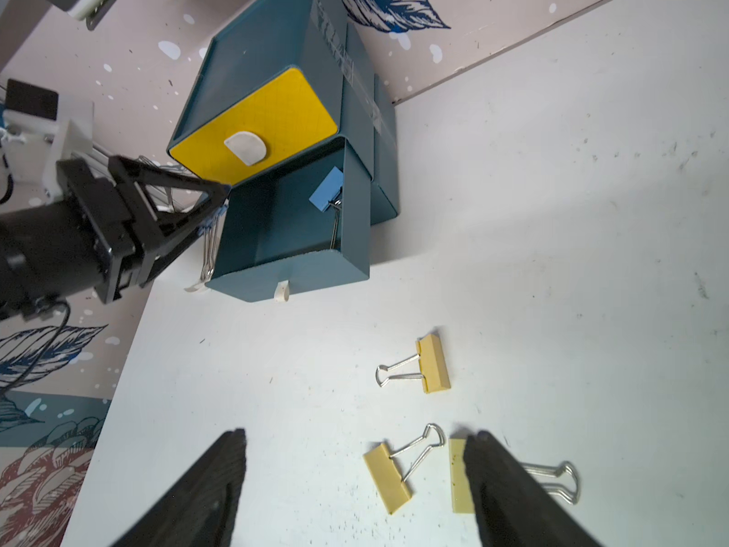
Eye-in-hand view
What move in the gripper's own frame would carry the fingertips to the blue clip at 328,188?
A. 33 mm right, 3 mm up and 319 mm forward
B. 33 mm left, 3 mm up and 319 mm forward
B.
By how much, and which way, is the yellow clip at 431,361 off to the side of the gripper?
A. 80 mm left
B. 80 mm right
B.
Can you tell how far the yellow clip at 431,361 is from the camera?
A. 317 mm
B. 644 mm
A.
